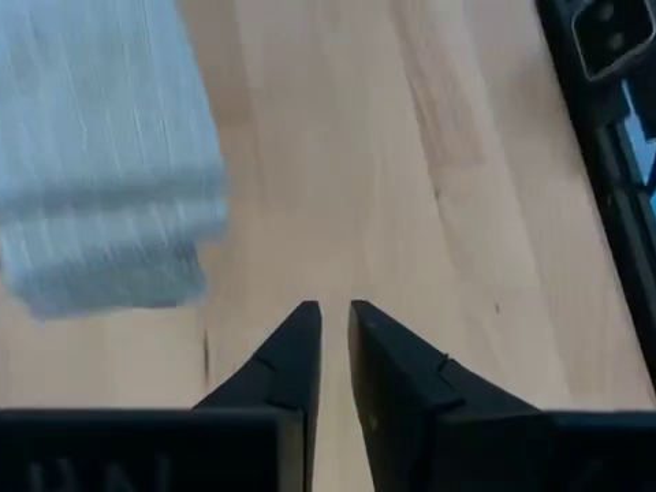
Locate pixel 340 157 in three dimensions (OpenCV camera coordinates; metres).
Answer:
(0.007, -0.051, 0.258)

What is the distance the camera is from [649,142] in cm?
26.0

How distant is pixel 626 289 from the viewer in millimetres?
265

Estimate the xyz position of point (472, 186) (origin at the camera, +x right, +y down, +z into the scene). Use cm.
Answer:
(8.3, -3.4, 26.5)

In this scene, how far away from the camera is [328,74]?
0.878 feet

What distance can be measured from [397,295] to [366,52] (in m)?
0.149

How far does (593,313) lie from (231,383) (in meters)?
0.254

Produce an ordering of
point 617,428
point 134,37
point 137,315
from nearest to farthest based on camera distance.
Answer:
point 617,428, point 134,37, point 137,315

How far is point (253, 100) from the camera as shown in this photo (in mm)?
258

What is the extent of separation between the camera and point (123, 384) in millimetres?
217

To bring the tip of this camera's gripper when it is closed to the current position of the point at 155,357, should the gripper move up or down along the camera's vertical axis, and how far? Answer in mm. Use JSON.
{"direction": "down", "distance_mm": 38}

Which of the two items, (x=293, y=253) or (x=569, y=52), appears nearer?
(x=293, y=253)

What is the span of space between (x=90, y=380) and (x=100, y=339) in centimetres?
2.1

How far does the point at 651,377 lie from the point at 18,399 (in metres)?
0.335

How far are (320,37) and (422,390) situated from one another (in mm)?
256

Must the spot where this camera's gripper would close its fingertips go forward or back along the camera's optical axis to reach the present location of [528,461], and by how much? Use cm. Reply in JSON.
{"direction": "back", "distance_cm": 7.1}

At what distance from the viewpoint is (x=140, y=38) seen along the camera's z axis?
0.130 m

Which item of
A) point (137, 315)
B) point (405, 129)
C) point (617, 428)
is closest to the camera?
point (617, 428)

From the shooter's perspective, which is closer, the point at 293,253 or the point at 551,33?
the point at 293,253

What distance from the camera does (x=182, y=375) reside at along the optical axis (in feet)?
0.727

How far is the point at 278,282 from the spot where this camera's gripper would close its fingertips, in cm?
13.1

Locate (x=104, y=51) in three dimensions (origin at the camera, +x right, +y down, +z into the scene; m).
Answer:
(-0.067, -0.059, 0.127)

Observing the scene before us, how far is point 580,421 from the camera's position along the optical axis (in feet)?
0.119

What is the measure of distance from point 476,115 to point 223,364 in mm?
206

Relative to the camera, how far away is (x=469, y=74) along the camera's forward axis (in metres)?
0.280

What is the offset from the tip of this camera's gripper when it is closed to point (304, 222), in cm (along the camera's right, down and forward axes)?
(-1.4, -3.3, 13.7)

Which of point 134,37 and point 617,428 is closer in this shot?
point 617,428
